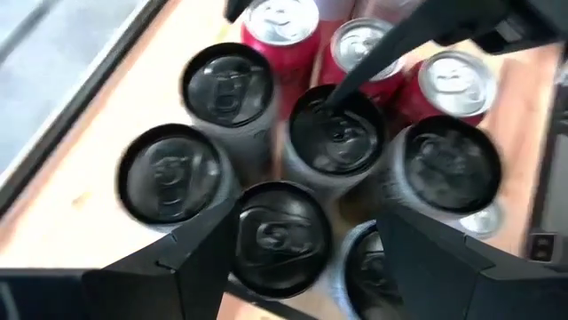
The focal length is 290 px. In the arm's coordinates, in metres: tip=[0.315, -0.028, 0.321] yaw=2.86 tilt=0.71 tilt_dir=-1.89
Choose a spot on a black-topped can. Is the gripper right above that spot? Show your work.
Black-topped can: pixel (280, 236)
Where the gripper would land: (305, 224)
Error right in the image ≈ -0.012 m
Error up in the image ≈ -0.005 m
Image right, in the arm's axes = (cos(yaw), sin(yaw)) = (cos(2.86), sin(2.86)) = (-0.961, 0.278)
Image up, in the arm's axes = (-sin(yaw), cos(yaw)) = (-0.278, -0.961)
Move = error right * image right + error up * image up = -0.012 * (-0.961, 0.278) + (-0.005) * (-0.278, -0.961) = (0.013, 0.001) m
Goal = tip + move = (0.315, -0.028) + (0.013, 0.001) = (0.328, -0.027) m
Distance to move = sqrt(0.013^2 + 0.001^2) = 0.013 m
Lined up (within 0.02 m)? 0.013 < 0.02, so yes
